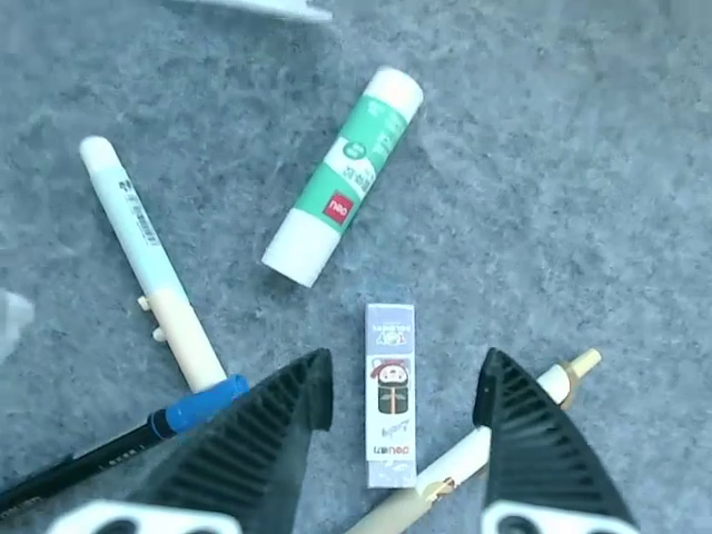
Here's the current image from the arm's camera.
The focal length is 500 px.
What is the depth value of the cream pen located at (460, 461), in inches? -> 6.6 inches
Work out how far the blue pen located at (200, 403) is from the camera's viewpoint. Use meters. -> 0.159 meters
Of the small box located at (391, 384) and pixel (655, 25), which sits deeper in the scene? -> Pixel (655, 25)
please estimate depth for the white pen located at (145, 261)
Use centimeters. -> 17.2 centimeters
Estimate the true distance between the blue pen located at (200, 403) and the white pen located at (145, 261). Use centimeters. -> 5.2 centimeters
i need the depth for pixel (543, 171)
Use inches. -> 7.3 inches
